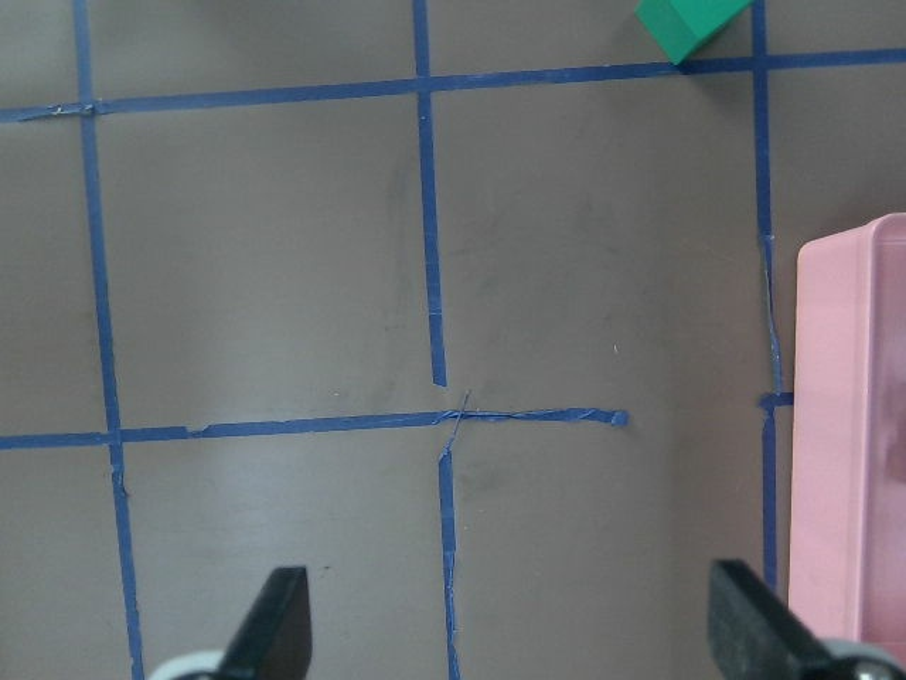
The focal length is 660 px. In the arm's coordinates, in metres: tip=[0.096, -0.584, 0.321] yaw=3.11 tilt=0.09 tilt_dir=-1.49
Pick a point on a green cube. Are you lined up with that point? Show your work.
Green cube: pixel (681, 24)
Going straight down, the gripper lands at: (481, 414)
Error right in the picture ≈ 0.132 m
Error up in the picture ≈ 0.252 m
Picture right, in the arm's axes = (cos(yaw), sin(yaw)) = (cos(3.11), sin(3.11)) = (-1.000, 0.032)
Picture up, in the arm's axes = (-sin(yaw), cos(yaw)) = (-0.032, -1.000)
Move = error right × picture right + error up × picture up = 0.132 × (-1.000, 0.032) + 0.252 × (-0.032, -1.000) = (-0.140, -0.248) m
Target = tip + move = (0.096, -0.584) + (-0.140, -0.248) = (-0.044, -0.832) m
Distance to move = √((-0.140)² + (-0.248)²) = 0.285 m
Lined up (within 0.02 m)? 0.285 ≥ 0.02, so no
